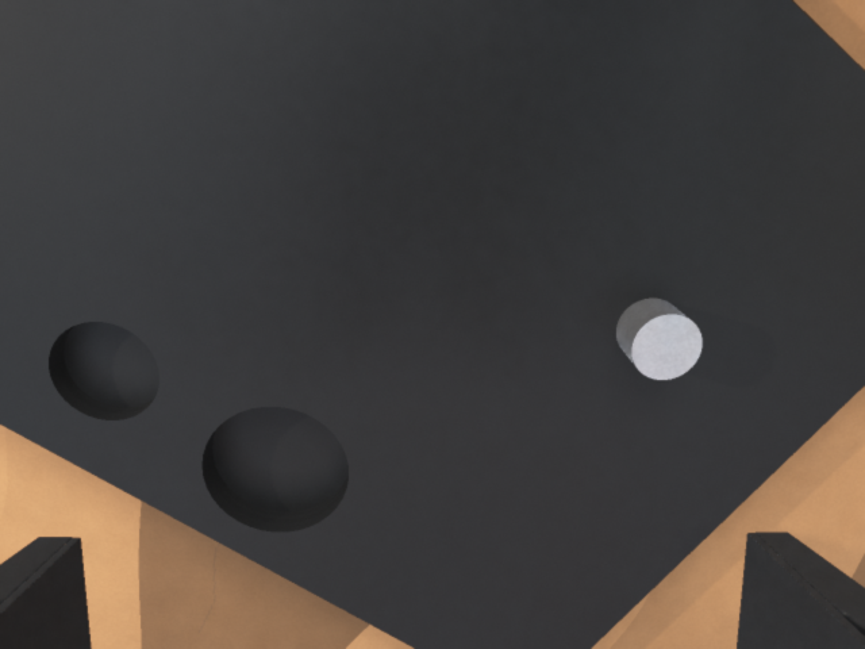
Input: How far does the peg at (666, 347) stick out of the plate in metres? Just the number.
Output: 0.01
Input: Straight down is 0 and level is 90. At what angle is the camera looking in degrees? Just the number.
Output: 20
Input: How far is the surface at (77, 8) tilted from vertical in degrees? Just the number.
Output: 90
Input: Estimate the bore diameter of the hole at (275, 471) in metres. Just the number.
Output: 0.04
